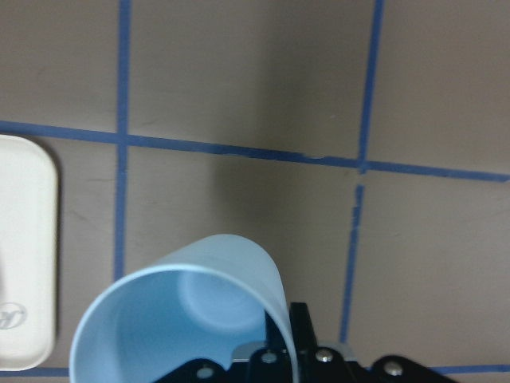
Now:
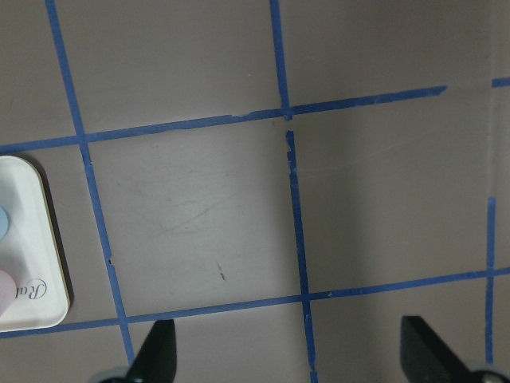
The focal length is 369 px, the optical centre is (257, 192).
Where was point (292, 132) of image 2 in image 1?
[362, 188]
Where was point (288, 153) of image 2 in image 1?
[354, 209]
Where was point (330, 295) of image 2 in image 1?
hidden
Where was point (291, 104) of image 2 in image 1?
[367, 158]
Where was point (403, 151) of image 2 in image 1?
[462, 230]
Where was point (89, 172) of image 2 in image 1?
[121, 181]
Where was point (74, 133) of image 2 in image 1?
[114, 130]
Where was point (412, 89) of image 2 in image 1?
[484, 171]
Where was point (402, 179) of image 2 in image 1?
[455, 259]
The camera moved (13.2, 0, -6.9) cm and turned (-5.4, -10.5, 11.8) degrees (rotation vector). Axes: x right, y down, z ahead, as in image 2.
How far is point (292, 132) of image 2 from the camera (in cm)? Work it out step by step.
Same point in image 1: (362, 188)
Lens distortion: small
Corrected for the turn = (362, 188) rotated by (5.4, 10.5, -11.8) degrees = (434, 121)
Parallax in x = 434 - 292 = 142 px
Pixels from centre = 434 - 257 = 177 px
Depth = (focal length · move right - pixels from centre · move ahead) / parallax = (369 · 13.2 - 177 · (-6.9)) / 142 = (4870.8 - (-1221.3)) / 142 = 6092.1 / 142 = 42.9 cm
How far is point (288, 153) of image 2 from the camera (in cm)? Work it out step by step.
Same point in image 1: (354, 209)
Lens distortion: small
Corrected for the turn = (354, 209) rotated by (5.4, 10.5, -11.8) degrees = (429, 145)
Parallax in x = 429 - 288 = 141 px
Pixels from centre = 429 - 257 = 172 px
Depth = (focal length · move right - pixels from centre · move ahead) / parallax = (369 · 13.2 - 172 · (-6.9)) / 141 = (4870.8 - (-1186.8)) / 141 = 6057.6 / 141 = 43.0 cm
